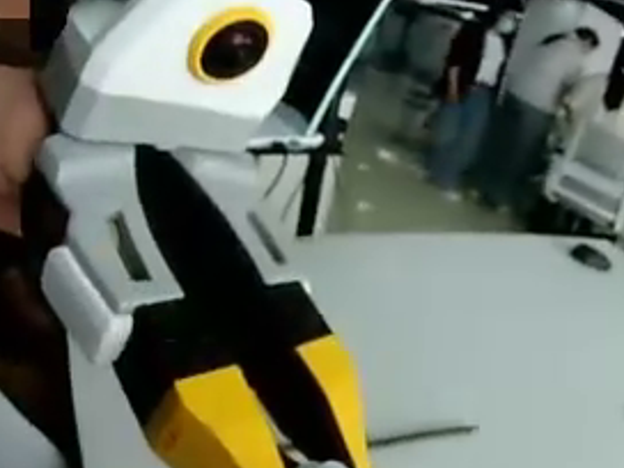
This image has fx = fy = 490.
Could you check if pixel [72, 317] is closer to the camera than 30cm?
Yes.
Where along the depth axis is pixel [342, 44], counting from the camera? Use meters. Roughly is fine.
0.63m.
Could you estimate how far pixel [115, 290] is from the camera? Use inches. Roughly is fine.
4in.
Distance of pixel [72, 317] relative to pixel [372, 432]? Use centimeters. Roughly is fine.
35cm.
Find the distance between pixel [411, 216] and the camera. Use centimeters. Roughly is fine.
308cm.
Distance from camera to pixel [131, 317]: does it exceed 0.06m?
Yes.
